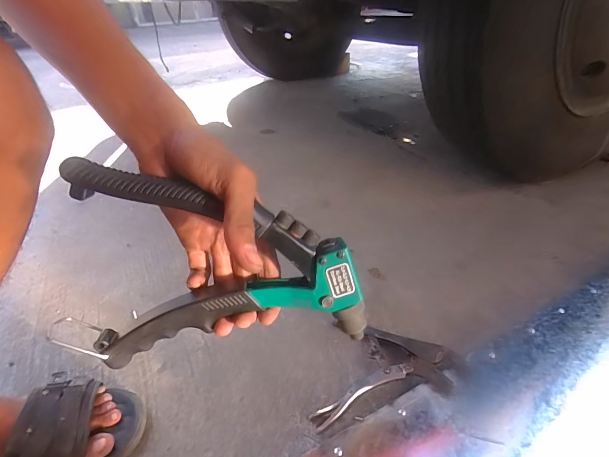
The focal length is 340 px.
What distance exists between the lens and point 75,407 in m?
0.417

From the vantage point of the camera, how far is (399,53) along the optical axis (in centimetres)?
226.6

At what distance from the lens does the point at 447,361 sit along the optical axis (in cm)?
47.1

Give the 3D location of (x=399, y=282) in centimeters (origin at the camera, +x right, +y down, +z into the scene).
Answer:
(17.9, 10.2, 64.7)

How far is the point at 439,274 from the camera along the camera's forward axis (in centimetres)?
65.5

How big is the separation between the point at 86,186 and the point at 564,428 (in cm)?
53.8

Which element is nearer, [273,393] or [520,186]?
[273,393]

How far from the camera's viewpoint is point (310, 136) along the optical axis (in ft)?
4.320

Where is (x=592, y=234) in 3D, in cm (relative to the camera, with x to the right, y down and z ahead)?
(60.4, 1.2, 71.8)

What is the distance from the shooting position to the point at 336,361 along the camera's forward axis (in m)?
0.519

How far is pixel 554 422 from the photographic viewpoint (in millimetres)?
401

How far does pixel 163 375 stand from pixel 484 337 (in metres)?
0.488

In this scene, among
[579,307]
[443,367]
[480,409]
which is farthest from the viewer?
[579,307]

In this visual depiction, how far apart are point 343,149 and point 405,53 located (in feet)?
4.977

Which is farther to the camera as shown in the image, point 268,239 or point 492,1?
point 492,1

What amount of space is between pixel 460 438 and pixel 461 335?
171 mm

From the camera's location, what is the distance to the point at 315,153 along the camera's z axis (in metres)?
1.123

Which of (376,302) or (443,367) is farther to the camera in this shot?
(376,302)

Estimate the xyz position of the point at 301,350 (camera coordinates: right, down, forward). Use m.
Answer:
(-0.005, 0.193, 0.541)

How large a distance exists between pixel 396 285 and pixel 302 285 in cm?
42.7

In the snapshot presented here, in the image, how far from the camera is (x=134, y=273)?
2.345 feet

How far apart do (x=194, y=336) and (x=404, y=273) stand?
1.311ft

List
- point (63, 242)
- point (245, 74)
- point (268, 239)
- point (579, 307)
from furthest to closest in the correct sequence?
point (245, 74) → point (63, 242) → point (579, 307) → point (268, 239)
